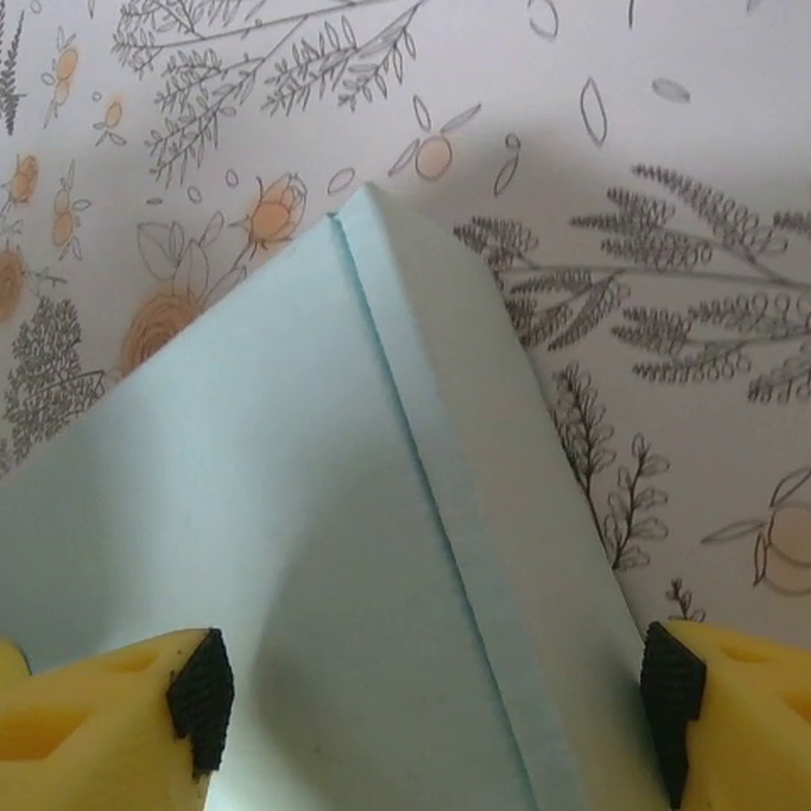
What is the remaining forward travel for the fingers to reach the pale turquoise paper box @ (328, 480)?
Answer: 0.5 in
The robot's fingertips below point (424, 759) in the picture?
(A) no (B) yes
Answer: (A) no
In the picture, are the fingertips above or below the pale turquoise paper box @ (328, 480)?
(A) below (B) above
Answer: (A) below
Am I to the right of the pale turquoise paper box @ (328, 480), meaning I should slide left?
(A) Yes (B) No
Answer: (A) Yes
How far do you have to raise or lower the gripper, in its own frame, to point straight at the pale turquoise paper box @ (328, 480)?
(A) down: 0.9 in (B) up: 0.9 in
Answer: (B) up: 0.9 in
